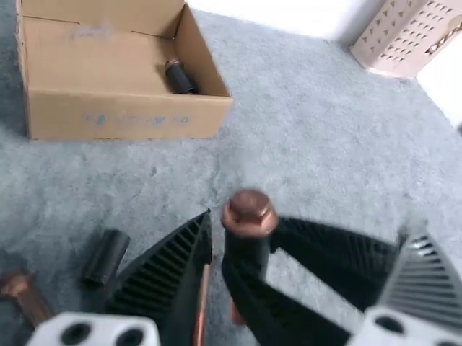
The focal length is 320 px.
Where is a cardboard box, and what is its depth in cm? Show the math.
Location: (123, 116)
Edges: (21, 69), (216, 69)
Span in pixels = 216 − 21 = 195 px
Actual span ≈ 15.4 cm
Distance from the camera = focal length × actual span ÷ span in pixels = 320 × 15.4 ÷ 195 = 25.3 cm
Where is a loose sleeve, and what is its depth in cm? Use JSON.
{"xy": [105, 255], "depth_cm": 19.9}
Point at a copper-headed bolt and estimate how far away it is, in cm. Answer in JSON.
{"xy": [247, 210], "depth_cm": 10.9}
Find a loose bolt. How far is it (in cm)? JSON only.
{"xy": [18, 294], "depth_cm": 17.4}
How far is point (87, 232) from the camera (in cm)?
21.5
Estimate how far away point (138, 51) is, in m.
0.339
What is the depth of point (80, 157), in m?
0.244
